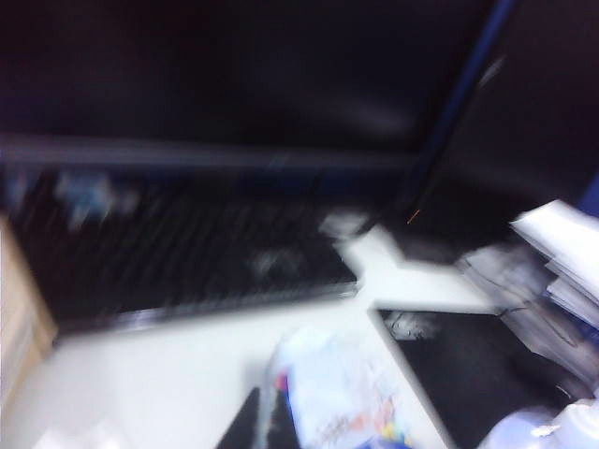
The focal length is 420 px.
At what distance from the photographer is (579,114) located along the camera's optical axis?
692 mm

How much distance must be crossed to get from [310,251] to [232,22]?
28.2cm

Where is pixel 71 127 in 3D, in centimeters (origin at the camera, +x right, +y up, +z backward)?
(-18.4, 7.7, -33.3)

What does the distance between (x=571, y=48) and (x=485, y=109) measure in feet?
0.47

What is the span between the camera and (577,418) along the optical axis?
1.062 ft

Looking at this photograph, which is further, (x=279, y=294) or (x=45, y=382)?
(x=279, y=294)

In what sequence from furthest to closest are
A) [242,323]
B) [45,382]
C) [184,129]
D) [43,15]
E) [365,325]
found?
[365,325]
[242,323]
[184,129]
[45,382]
[43,15]

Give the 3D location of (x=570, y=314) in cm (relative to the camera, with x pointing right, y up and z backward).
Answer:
(38.6, -13.1, -62.7)

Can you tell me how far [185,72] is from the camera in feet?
1.19

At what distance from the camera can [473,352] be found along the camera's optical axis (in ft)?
1.82

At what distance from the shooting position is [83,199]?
1.586 ft

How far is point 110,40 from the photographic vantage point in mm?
314

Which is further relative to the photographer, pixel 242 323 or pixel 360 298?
pixel 360 298

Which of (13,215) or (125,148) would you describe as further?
(13,215)

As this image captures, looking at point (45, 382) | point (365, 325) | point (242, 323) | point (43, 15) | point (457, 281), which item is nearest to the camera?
point (43, 15)

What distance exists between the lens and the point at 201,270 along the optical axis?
0.45 meters

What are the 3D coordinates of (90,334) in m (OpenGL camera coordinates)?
(-0.192, -0.096, -0.377)

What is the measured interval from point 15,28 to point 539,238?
677 millimetres

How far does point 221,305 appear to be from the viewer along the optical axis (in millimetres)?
440

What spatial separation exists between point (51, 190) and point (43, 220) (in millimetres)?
46

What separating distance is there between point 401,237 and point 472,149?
0.19 m

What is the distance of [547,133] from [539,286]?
25.0 cm

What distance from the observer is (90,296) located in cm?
37.3
